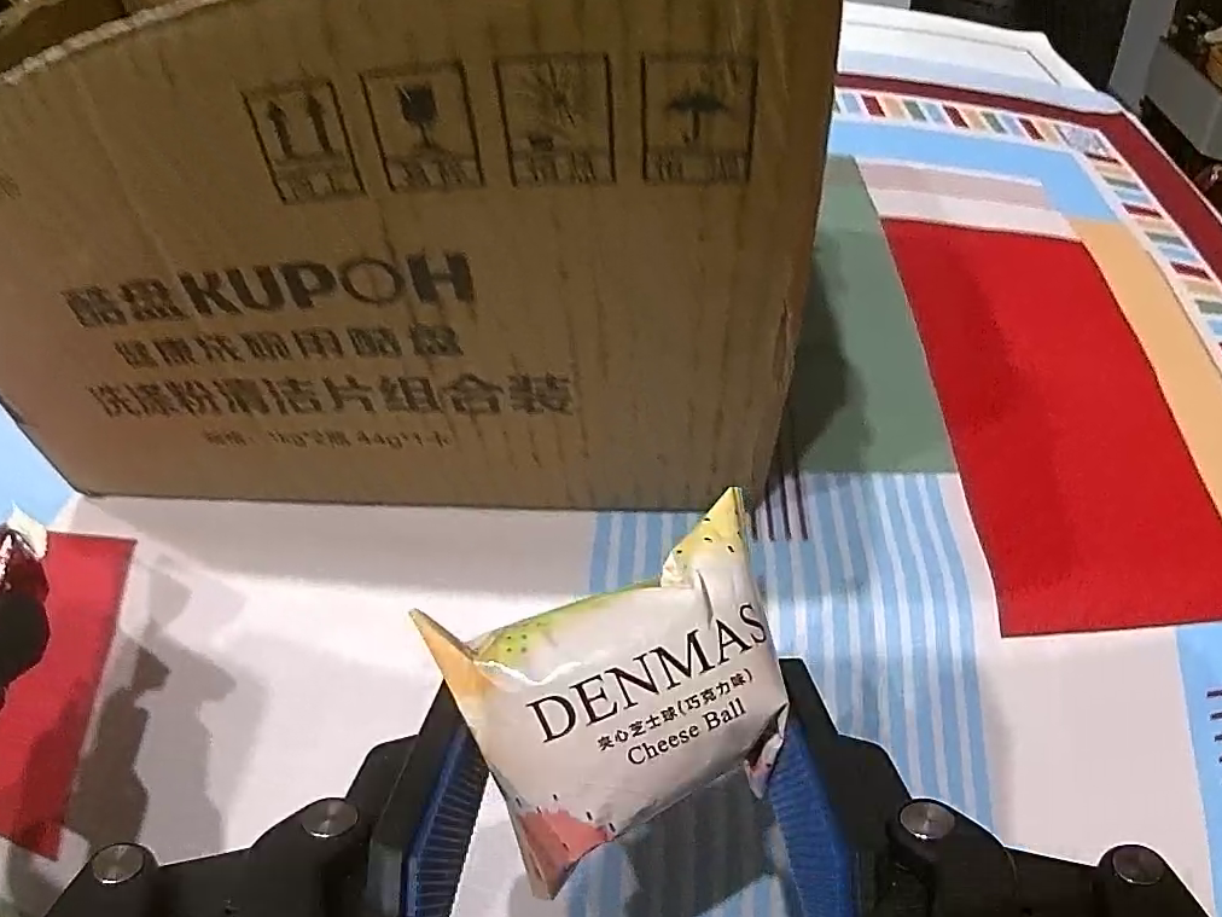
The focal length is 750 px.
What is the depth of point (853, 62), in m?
0.390
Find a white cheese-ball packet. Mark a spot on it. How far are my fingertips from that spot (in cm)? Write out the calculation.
Where the fingertips would meet: pixel (631, 682), depth ≈ 12.9 cm
White cheese-ball packet: pixel (611, 704), depth ≈ 9.6 cm
Ahead = object depth - fingertip depth = 9.6 - 12.9 = -3.3 cm
Right of the fingertips ≈ -0.3 cm
Down from the fingertips ≈ -0.6 cm
Total distance = √(ahead² + right² + down²) = √((-3.3)² + (-0.3)² + (-0.6)²) = 3.4 cm
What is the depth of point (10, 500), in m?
0.213
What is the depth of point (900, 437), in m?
0.215
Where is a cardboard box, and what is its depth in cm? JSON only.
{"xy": [423, 176], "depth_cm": 11.3}
